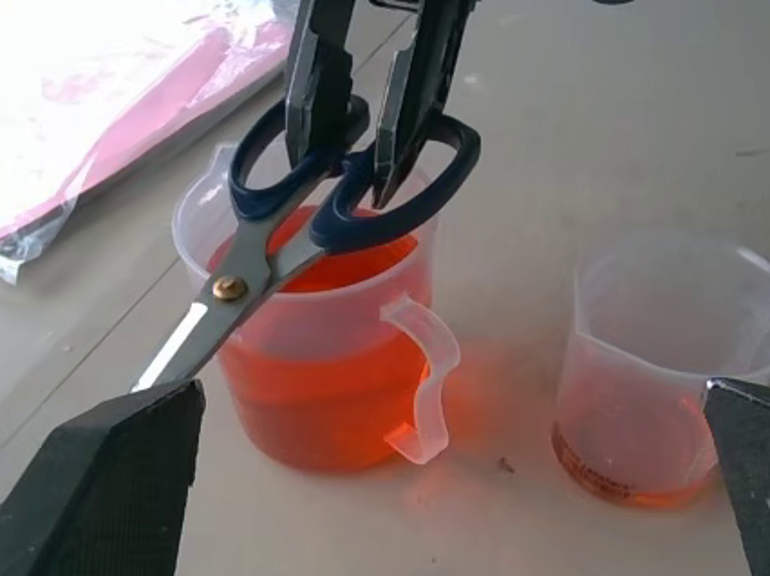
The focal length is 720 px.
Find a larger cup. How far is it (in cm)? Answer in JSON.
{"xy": [624, 405], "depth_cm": 23.0}
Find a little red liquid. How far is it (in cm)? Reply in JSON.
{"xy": [319, 416], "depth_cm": 25.4}
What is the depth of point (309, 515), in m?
0.266
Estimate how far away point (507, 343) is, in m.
0.321
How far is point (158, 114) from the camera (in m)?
0.426
